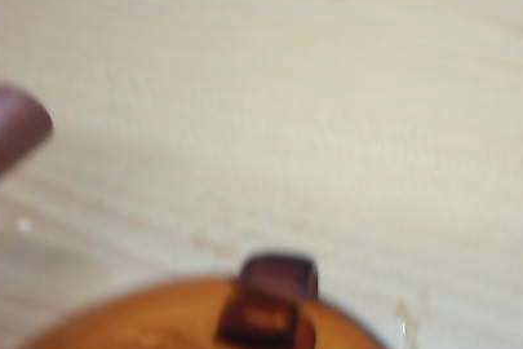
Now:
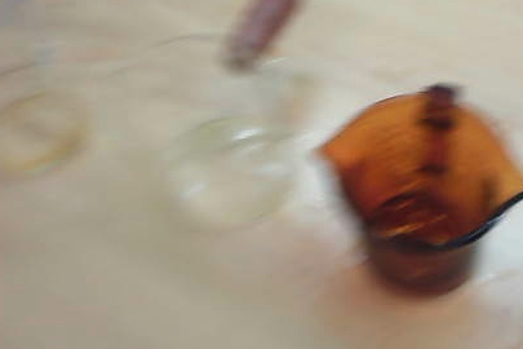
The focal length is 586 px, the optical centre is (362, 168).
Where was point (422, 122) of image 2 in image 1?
[229, 342]
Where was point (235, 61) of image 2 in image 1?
out of view
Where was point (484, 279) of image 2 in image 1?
out of view
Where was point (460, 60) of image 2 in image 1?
[332, 215]
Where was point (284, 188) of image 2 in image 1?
out of view
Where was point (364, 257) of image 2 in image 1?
out of view
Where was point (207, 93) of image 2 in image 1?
out of view
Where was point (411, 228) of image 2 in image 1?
out of view
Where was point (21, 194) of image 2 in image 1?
out of view
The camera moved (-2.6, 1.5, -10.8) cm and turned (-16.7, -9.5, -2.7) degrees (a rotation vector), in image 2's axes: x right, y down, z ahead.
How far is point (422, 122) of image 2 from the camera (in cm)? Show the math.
Same point in image 1: (229, 342)
Lens distortion: small
Without the rotation = (229, 342) rotated by (16.7, 9.5, 2.7) degrees = (329, 160)
Shift in x = 329 - 422 = -93 px
Pixels from centre = 329 - 362 = -33 px
Depth = (focal length × move right - pixels from centre × move ahead) / shift = (586 × (-2.6) - (-33) × (-10.8)) / (-93) = (-1523.6 - 356.4) / (-93) = -1880 / (-93) = 20.2 cm
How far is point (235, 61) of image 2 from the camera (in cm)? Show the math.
Same point in image 1: out of view, so can't triangulate
Estimated depth ≈ 24.3 cm
